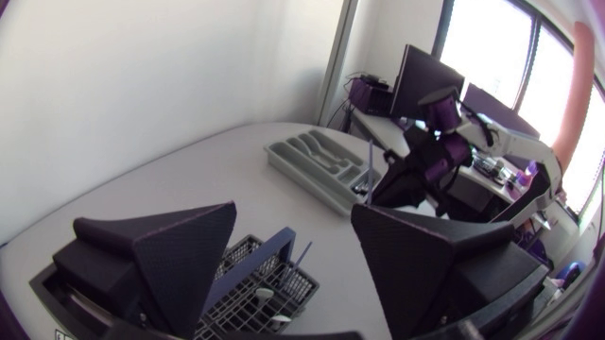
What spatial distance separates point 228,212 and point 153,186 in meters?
0.577

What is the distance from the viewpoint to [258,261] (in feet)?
0.697

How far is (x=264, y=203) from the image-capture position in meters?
0.575

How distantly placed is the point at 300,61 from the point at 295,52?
76mm

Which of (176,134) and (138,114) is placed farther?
(176,134)

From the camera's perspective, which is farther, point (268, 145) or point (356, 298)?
point (268, 145)

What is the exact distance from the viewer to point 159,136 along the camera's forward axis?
2.033 feet

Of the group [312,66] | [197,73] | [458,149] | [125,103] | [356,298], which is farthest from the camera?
[312,66]

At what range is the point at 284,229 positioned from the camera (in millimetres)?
262

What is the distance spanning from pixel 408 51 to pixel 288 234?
3.974 ft

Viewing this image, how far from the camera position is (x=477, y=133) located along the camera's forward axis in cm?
23.9

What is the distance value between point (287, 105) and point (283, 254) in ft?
3.233

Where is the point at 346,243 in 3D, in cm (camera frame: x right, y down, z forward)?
(13.6, 22.9, 50.5)

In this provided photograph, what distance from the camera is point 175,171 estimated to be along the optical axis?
0.600 metres

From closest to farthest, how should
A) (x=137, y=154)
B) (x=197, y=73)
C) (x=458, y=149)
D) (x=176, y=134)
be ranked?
(x=458, y=149), (x=137, y=154), (x=197, y=73), (x=176, y=134)

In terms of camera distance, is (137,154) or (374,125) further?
(374,125)

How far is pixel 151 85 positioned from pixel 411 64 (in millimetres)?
1279

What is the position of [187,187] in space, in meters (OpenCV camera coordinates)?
(-0.305, 0.096, 0.559)

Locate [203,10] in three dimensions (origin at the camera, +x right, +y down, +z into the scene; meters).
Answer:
(-0.284, -0.454, 0.525)

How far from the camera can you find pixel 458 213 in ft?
5.478

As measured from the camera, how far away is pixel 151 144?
0.603 metres

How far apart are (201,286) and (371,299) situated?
457mm

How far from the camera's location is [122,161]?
52.4cm
